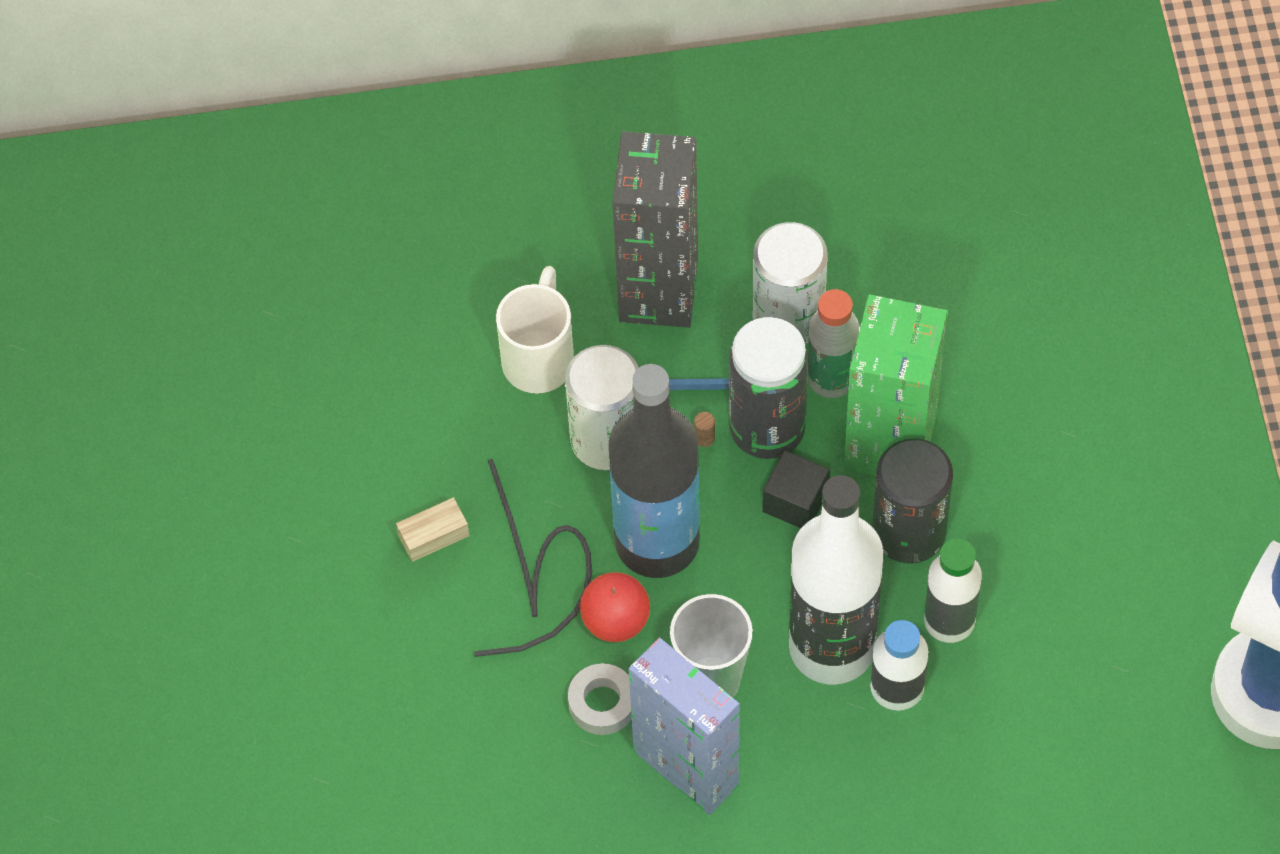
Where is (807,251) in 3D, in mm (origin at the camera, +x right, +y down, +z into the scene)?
(149, -156, 3270)

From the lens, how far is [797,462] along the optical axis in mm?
3260

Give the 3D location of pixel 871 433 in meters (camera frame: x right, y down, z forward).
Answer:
(0.203, 0.006, 3.231)

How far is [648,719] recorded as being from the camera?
3086 millimetres

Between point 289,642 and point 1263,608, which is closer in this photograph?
point 1263,608

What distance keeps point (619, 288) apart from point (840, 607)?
421 millimetres

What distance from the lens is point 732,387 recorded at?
323.0cm

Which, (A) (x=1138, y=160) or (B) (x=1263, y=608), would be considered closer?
(B) (x=1263, y=608)

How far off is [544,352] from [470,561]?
0.20 m

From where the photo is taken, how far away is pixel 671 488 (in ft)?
10.20

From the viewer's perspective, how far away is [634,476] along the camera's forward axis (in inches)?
121.81

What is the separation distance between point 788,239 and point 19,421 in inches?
28.32

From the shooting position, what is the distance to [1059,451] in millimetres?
3309

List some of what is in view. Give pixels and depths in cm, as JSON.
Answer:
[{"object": "bottle", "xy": [654, 481], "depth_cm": 309.3}, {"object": "jar", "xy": [768, 388], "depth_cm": 319.3}]

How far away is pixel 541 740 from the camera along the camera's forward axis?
319.1 centimetres

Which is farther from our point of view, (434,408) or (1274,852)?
(434,408)

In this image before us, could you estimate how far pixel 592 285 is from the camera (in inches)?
133.82

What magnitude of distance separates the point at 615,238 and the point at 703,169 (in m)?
0.24
